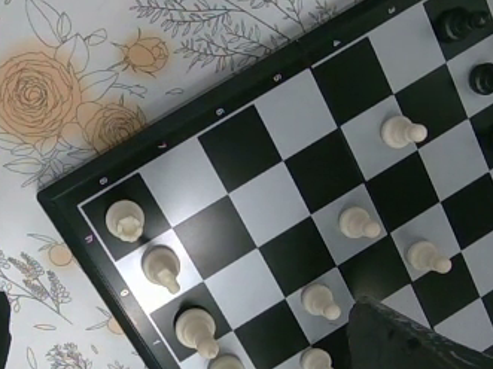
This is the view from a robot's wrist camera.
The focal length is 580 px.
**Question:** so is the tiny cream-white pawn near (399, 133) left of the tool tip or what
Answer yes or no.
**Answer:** no

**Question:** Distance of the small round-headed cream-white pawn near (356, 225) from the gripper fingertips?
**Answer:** about 170 mm

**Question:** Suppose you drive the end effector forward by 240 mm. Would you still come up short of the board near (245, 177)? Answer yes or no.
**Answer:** no

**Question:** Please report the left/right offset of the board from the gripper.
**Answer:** right 31 mm

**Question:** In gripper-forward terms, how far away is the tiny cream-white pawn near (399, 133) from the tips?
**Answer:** about 137 mm

